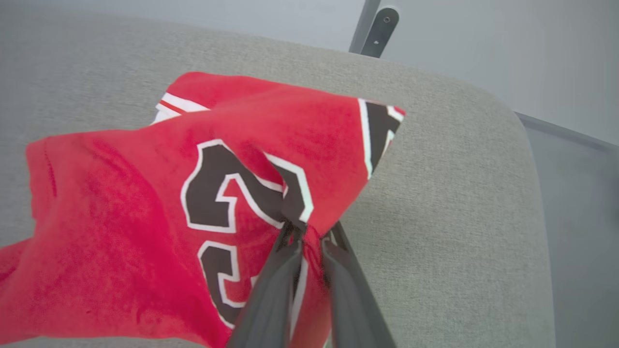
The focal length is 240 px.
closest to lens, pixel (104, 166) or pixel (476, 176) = pixel (104, 166)
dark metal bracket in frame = 1
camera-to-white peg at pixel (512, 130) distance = not in this picture
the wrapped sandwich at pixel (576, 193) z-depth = not visible
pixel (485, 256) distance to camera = 208 millimeters
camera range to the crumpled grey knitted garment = not in the image
